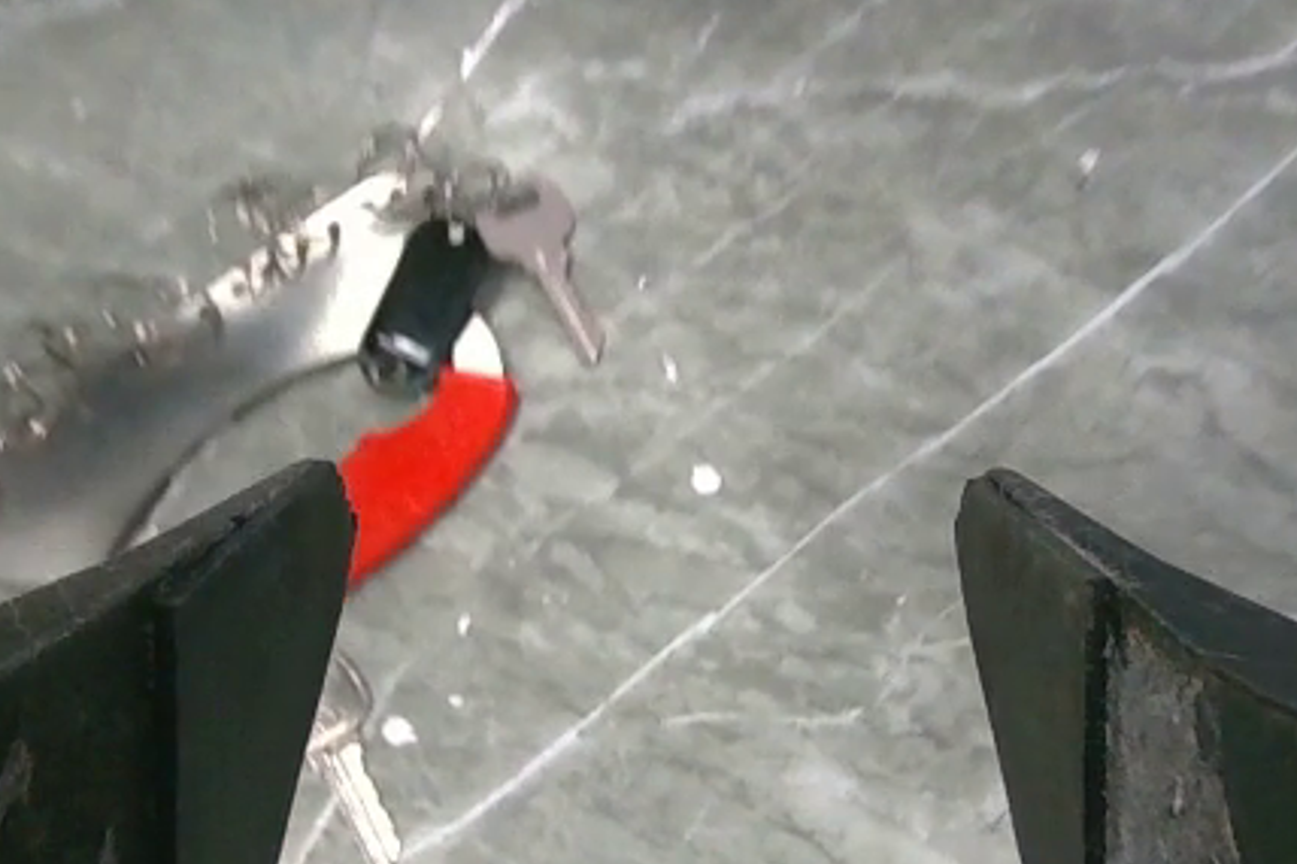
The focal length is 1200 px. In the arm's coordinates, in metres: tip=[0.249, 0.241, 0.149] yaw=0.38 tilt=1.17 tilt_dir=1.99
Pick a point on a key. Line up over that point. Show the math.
Key: pixel (525, 225)
Spot straight below the gripper: (738, 586)
Gap right in the image ≈ -0.057 m
Gap up in the image ≈ 0.095 m
Image right, in the arm's axes = (cos(yaw), sin(yaw)) = (cos(0.38), sin(0.38)) = (0.929, 0.371)
Image up, in the arm's axes = (-sin(yaw), cos(yaw)) = (-0.371, 0.929)
Move = gap right × image right + gap up × image up = -0.057 × (0.929, 0.371) + 0.095 × (-0.371, 0.929) = (-0.088, 0.067) m
New position = tip + move = (0.249, 0.241) + (-0.088, 0.067) = (0.161, 0.308) m
Length of the move = √((-0.088)² + 0.067²) = 0.111 m
Lined up to begin with (within 0.02 m)? 0.111 ≥ 0.02, so no
